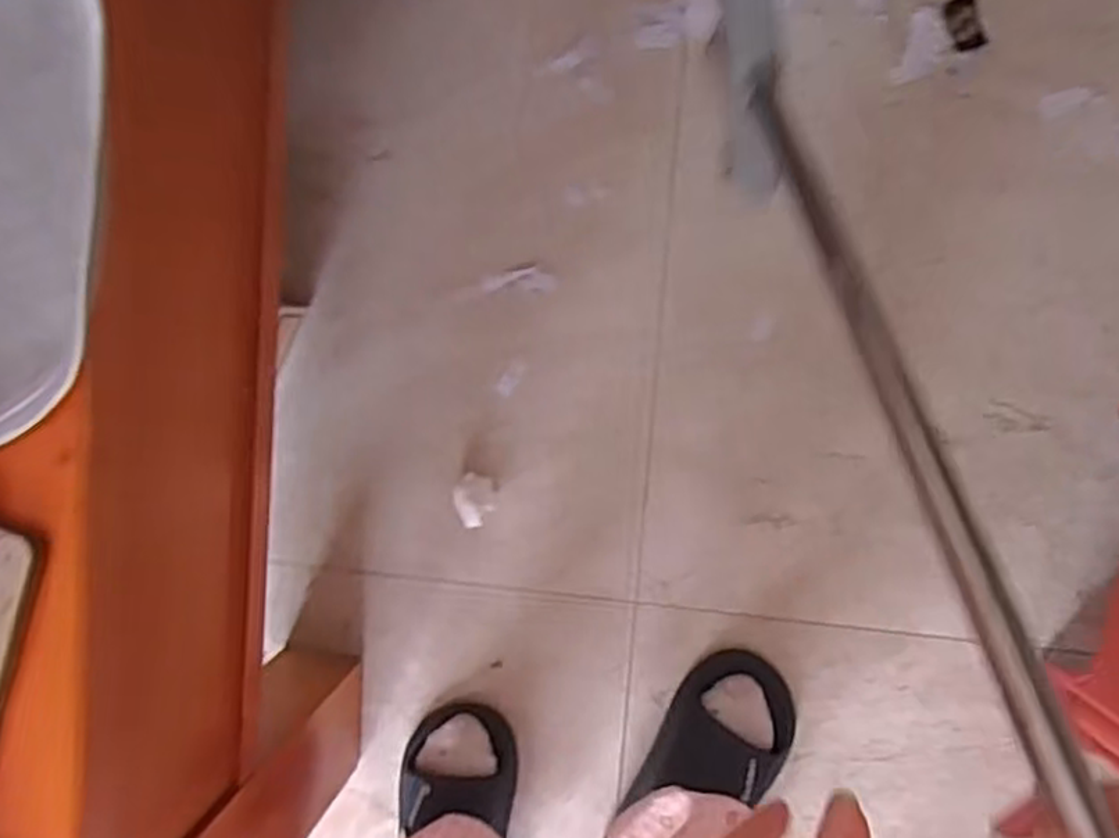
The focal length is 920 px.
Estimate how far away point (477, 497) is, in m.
0.878
